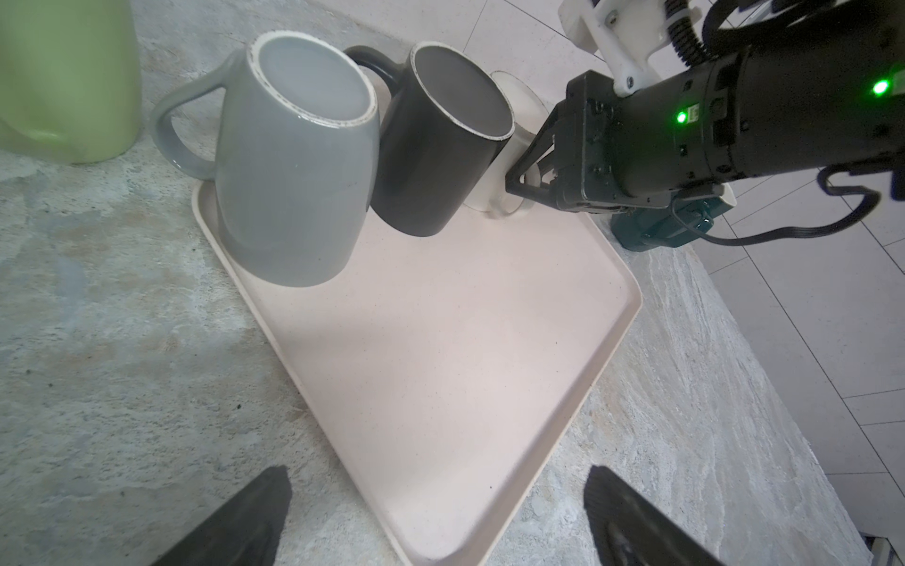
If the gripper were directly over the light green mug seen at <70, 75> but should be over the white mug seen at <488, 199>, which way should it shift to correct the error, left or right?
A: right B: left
A
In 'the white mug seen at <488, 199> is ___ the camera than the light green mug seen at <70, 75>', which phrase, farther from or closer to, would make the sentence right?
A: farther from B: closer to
A
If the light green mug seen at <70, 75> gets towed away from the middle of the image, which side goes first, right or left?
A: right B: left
B
